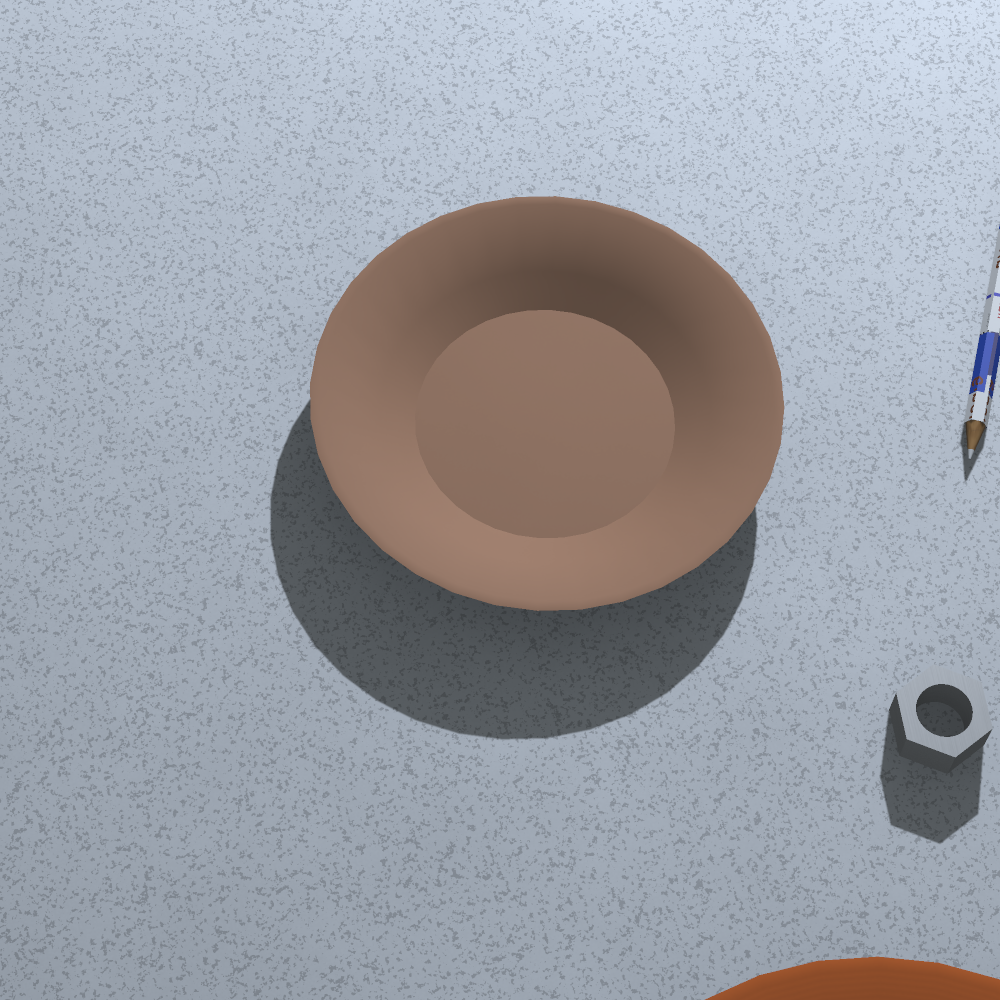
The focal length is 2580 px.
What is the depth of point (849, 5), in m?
0.886
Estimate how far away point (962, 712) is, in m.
0.764
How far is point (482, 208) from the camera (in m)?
0.820
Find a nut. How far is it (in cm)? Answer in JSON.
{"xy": [951, 695], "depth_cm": 76.2}
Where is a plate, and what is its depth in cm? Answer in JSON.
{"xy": [546, 403], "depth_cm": 80.8}
